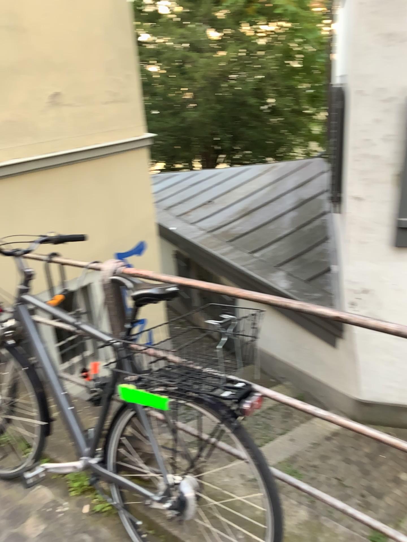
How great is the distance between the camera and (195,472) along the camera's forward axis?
1.58 metres

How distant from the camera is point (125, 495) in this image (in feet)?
5.71

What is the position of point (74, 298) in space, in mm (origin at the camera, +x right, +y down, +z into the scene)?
(-1322, 296, 4566)

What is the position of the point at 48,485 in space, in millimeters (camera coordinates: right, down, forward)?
(-698, 968, 2018)

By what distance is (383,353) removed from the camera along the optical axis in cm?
426

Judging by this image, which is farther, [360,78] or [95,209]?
[95,209]

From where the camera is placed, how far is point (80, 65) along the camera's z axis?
393 cm

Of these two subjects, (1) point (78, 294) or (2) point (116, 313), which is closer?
(2) point (116, 313)

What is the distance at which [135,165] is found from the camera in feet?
15.2

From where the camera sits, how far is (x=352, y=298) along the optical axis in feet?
13.7

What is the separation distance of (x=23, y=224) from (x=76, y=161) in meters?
0.76

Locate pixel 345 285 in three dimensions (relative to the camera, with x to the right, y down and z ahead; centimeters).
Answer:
(131, 15, 418)

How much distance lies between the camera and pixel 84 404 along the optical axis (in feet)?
7.92

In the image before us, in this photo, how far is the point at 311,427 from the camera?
179 inches

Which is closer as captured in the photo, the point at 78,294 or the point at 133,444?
the point at 133,444

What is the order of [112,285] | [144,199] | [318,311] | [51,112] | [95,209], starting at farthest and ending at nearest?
[144,199], [95,209], [51,112], [112,285], [318,311]

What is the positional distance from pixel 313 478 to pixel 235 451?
8.10ft

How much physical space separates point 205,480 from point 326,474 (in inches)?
105

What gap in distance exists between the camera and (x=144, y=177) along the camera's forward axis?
474 cm

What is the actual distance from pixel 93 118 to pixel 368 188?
2525 mm

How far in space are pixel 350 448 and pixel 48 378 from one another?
3.36 m

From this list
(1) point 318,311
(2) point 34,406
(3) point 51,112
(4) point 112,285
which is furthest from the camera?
(3) point 51,112

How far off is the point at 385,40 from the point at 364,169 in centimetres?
95
